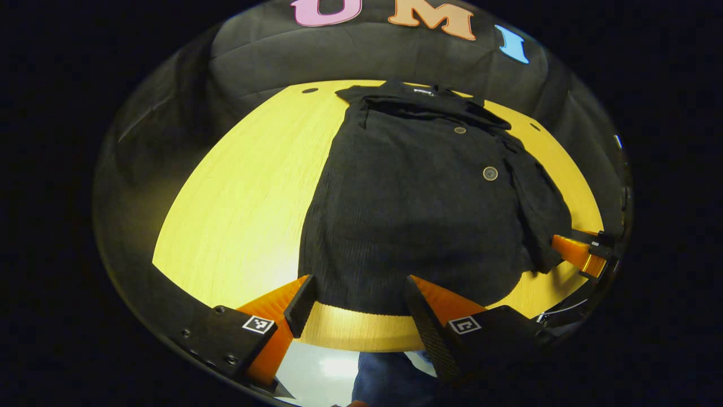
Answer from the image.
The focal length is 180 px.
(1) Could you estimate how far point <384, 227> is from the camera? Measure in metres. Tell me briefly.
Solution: 0.156 m from the camera.
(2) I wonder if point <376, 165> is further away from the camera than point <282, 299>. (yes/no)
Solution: Yes
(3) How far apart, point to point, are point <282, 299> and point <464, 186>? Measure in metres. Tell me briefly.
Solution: ~0.213 m
